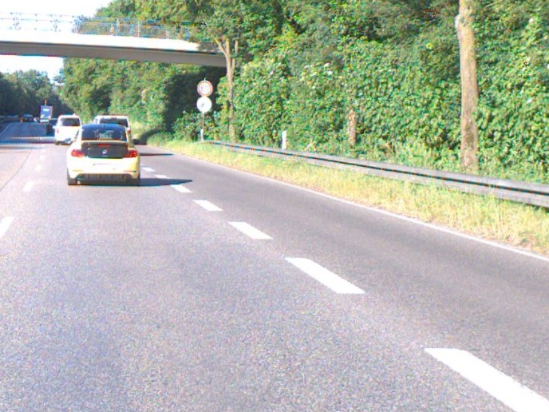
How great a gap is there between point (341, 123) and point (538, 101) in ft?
55.8

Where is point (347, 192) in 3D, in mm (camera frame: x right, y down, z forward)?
(1602, -305, 29099)

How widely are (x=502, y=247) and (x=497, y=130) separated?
11.4 meters

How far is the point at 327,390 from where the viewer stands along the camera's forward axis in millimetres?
7838

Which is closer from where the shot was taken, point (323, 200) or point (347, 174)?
point (323, 200)

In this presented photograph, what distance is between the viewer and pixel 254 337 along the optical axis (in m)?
9.72

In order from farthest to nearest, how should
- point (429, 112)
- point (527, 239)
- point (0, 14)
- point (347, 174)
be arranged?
point (0, 14) > point (429, 112) > point (347, 174) > point (527, 239)

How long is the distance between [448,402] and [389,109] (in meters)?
30.5

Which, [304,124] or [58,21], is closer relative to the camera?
[304,124]

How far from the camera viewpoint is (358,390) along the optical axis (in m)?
7.82

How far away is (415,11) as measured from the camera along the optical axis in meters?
36.1

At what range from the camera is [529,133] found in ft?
85.9

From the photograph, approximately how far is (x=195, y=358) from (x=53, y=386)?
1266mm

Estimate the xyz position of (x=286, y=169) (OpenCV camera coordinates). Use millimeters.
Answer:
(309, -988, 37192)

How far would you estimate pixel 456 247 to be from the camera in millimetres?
17771

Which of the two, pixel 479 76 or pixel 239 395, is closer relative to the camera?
pixel 239 395

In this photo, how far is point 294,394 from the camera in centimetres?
772

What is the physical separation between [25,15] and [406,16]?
1576 inches

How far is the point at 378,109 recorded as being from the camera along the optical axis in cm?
3835

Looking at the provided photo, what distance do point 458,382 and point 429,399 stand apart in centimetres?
56

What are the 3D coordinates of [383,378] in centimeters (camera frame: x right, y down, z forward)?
(67, 102, 827)

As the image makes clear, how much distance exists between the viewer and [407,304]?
11.7m

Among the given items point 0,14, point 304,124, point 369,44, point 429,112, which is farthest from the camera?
point 0,14
